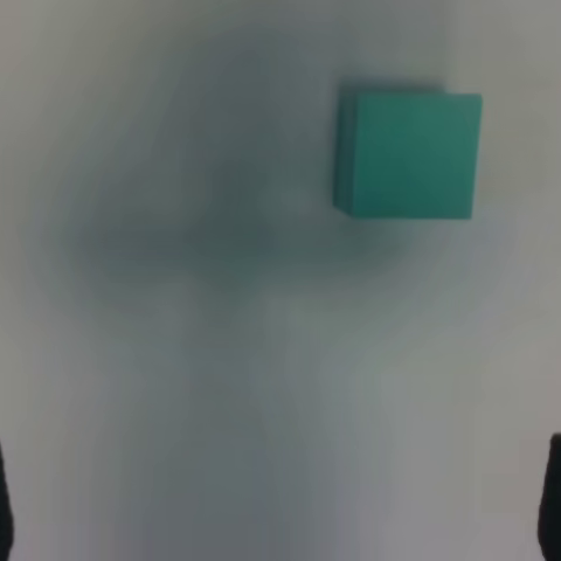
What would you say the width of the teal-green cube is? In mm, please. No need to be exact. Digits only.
47
